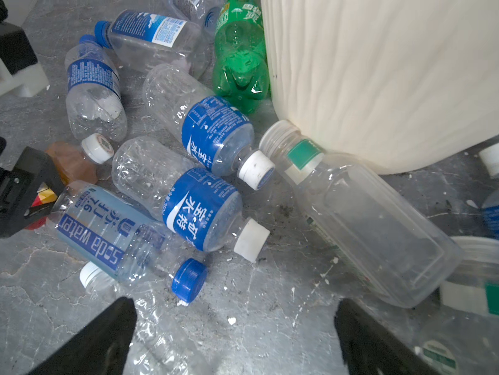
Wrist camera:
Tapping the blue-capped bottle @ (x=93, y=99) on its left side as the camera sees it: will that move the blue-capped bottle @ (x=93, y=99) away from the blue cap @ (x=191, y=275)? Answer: no
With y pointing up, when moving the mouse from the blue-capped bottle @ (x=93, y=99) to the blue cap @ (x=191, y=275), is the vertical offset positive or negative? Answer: negative
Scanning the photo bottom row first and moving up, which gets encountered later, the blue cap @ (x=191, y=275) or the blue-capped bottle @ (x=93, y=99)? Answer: the blue-capped bottle
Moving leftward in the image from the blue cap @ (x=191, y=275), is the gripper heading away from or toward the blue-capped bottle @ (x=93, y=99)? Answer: toward
